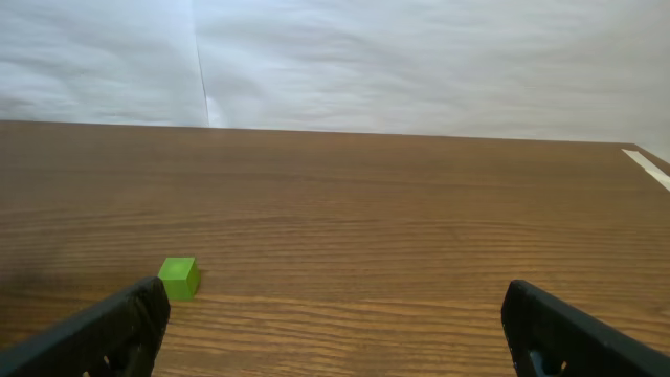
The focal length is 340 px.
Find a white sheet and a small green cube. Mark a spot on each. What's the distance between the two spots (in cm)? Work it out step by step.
White sheet: pixel (98, 57), depth ≈ 57.0 cm
Small green cube: pixel (180, 273), depth ≈ 30.0 cm
Difference in the image plane ≈ 39.5 cm
Depth difference = 57.0 - 30.0 = 27.0 cm
Distance = √(difference in the image plane² + depth difference²) = √(39.5² + 27.0²) = 47.8 cm
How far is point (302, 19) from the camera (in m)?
0.531
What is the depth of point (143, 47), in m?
0.560
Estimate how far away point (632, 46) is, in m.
0.541
